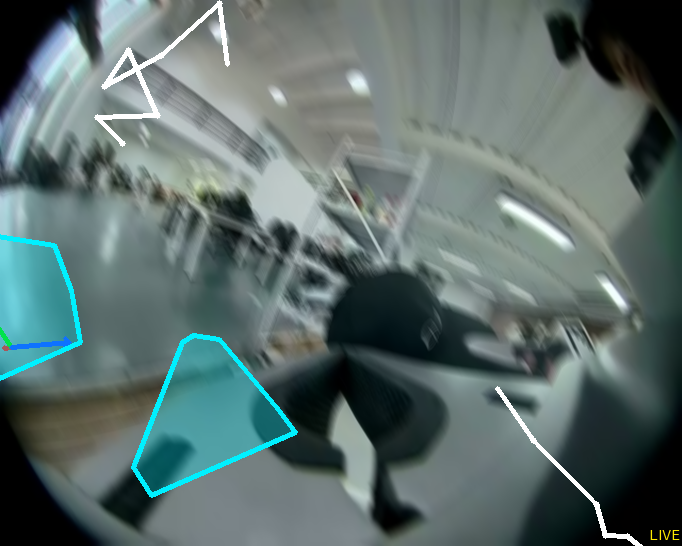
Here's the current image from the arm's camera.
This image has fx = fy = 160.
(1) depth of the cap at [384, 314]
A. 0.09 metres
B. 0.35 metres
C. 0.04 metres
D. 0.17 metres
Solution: D.
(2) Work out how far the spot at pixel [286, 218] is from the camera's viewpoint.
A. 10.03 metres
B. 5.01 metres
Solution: B.
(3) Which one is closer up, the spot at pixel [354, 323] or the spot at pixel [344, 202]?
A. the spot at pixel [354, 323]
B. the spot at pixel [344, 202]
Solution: A.
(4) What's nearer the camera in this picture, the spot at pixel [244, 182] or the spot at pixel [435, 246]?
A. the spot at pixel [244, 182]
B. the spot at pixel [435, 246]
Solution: B.
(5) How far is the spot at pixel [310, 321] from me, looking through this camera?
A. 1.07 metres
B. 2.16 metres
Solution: A.
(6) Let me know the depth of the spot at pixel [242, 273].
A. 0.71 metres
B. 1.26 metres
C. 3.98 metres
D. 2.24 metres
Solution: D.
